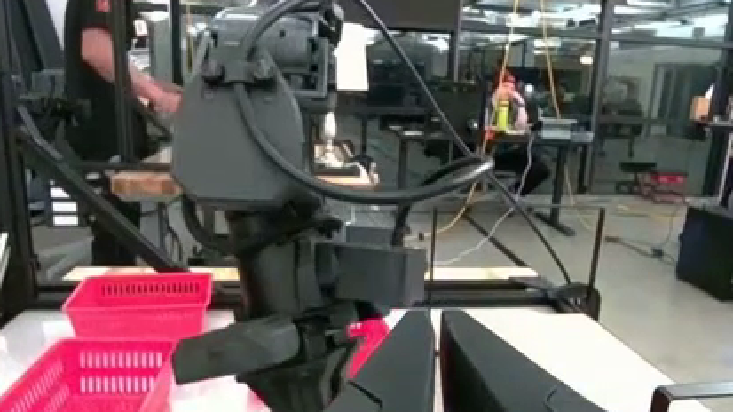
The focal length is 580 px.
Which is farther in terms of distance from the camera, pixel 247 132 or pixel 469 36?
pixel 469 36

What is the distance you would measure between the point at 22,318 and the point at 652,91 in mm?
4804

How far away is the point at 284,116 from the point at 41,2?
159.69 inches

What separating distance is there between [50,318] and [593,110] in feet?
14.329

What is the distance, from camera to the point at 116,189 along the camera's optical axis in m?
1.670

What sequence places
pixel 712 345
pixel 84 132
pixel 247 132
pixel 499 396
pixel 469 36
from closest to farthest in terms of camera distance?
1. pixel 499 396
2. pixel 247 132
3. pixel 84 132
4. pixel 712 345
5. pixel 469 36

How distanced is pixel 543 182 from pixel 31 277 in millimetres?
3727

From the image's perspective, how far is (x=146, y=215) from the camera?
1.679m

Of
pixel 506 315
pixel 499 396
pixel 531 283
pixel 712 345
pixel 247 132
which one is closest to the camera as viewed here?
pixel 499 396

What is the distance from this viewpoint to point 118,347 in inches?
21.55

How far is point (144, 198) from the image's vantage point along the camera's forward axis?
66.60 inches

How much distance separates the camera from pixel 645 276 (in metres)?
3.293

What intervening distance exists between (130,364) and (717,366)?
2.347 metres

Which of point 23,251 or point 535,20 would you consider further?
point 535,20

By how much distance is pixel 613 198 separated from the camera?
467.2 centimetres

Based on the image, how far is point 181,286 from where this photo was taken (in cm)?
71.8

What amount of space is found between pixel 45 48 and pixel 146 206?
7.678 feet

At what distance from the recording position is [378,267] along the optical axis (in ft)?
1.047

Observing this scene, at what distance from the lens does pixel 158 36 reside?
3606 mm

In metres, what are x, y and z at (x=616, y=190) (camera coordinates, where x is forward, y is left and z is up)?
(4.679, -2.062, 0.123)

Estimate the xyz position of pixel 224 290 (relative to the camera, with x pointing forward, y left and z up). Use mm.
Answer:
(792, 192, -115)

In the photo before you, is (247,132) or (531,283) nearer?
(247,132)

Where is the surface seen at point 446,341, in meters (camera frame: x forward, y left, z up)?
(0.092, -0.013, -0.022)
